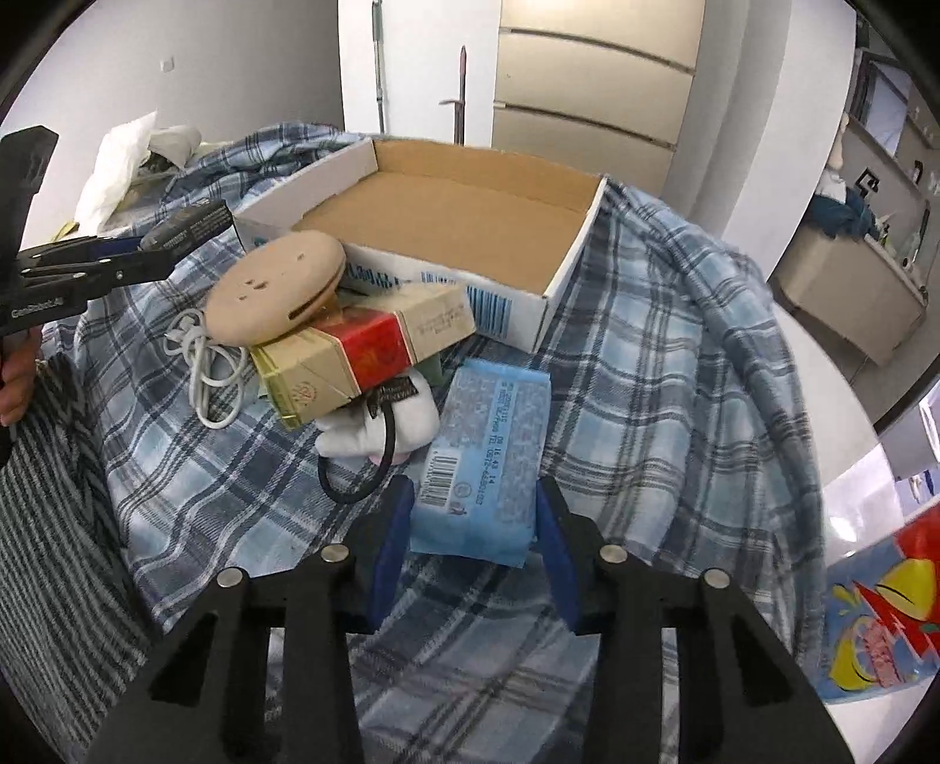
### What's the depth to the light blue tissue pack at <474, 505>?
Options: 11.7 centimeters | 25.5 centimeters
11.7 centimeters

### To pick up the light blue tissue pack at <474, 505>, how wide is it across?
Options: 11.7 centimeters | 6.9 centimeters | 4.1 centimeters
4.1 centimeters

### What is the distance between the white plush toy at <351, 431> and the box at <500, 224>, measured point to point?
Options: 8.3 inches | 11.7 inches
8.3 inches

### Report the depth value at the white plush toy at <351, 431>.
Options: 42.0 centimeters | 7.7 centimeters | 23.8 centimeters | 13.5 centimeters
13.5 centimeters

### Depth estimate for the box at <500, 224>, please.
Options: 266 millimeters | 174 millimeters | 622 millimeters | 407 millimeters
266 millimeters

